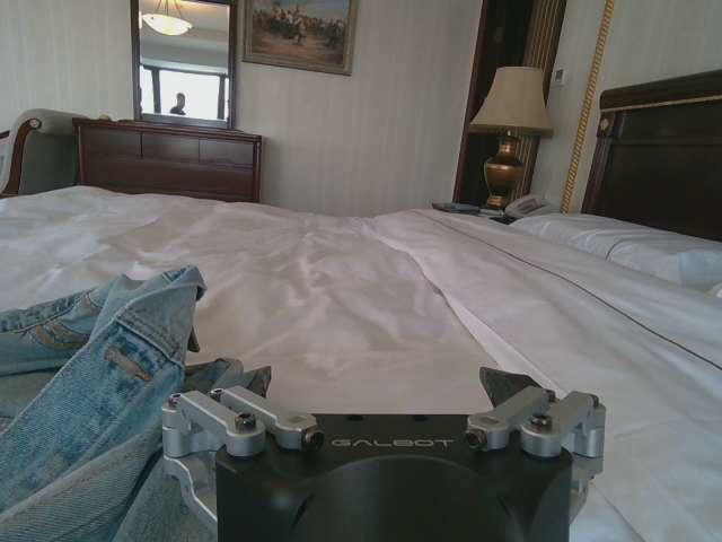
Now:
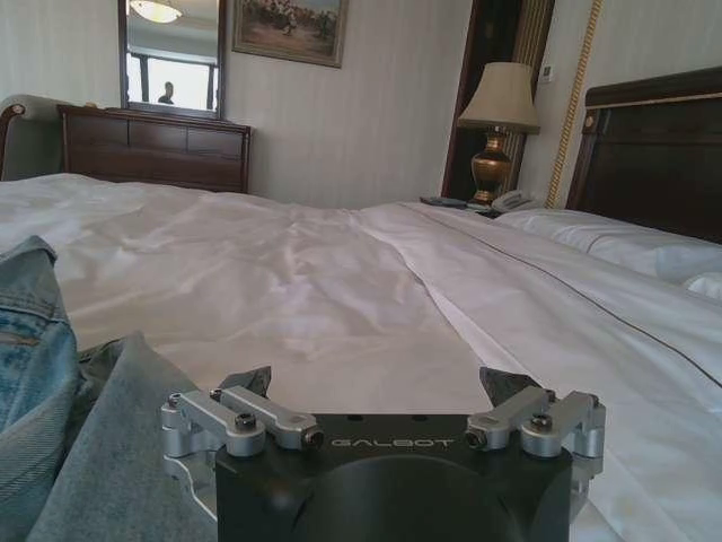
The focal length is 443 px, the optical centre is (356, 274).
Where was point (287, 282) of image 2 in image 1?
[304, 295]
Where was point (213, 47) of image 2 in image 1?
[224, 58]
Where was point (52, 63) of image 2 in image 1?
[67, 78]
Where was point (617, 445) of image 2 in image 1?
[661, 469]
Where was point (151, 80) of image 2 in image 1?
[163, 92]
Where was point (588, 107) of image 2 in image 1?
[602, 110]
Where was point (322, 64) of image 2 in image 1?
[331, 73]
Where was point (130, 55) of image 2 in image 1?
[142, 68]
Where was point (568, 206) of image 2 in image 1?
[583, 210]
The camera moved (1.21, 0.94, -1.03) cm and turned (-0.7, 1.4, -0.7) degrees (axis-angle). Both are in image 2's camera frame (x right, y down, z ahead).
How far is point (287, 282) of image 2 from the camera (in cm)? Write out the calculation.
Match in image 1: (304, 295)
Lens distortion: small
With the camera's turn undone = (304, 295) rotated by (0.7, -1.4, 0.7) degrees = (293, 289)
Parallax in y = 289 − 282 = 7 px, too small to triangulate
Estimated depth ≈ 68.8 cm
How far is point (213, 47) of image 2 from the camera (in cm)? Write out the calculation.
Match in image 1: (224, 58)
Lens distortion: small
With the camera's turn undone = (224, 58) rotated by (0.7, -1.4, 0.7) degrees = (214, 48)
Parallax in x = 214 − 213 = 1 px, too small to triangulate
Estimated depth ≈ 314.5 cm
